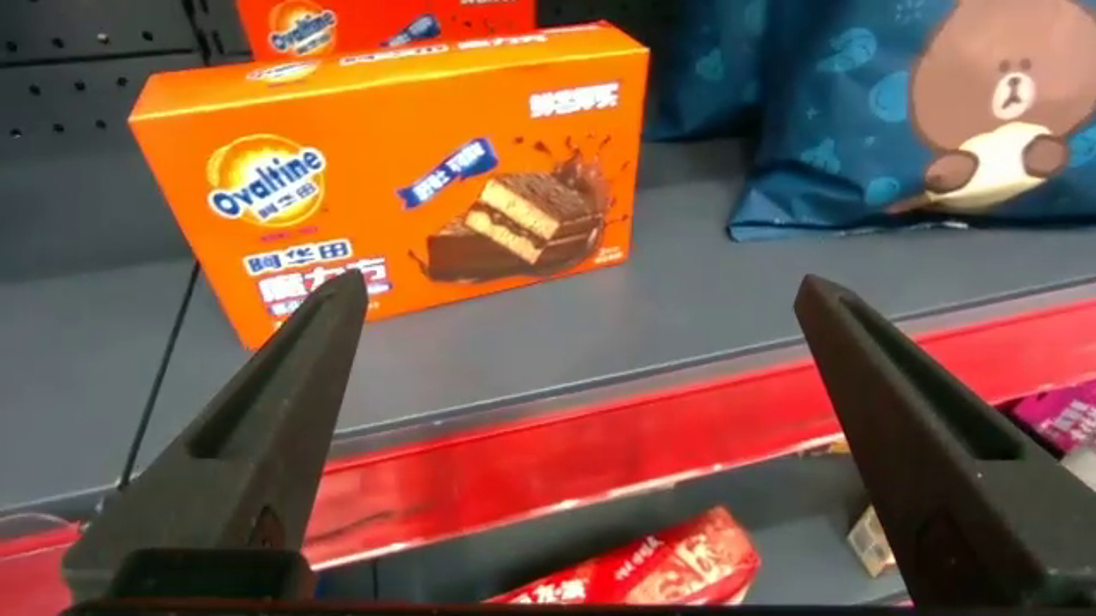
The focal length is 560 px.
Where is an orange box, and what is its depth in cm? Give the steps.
Position in the image: (423, 165)
Opposite edges: (175, 215), (637, 156)
Size in pixels = √((637 - 175)² + (215 - 156)²) = 466 px
Real size ≈ 19.9 cm
Distance from the camera = focal length × real size / size in pixels = 560 × 19.9 / 466 = 23.9 cm
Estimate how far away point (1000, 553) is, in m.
0.07
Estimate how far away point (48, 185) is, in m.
0.38
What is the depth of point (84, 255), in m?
0.32
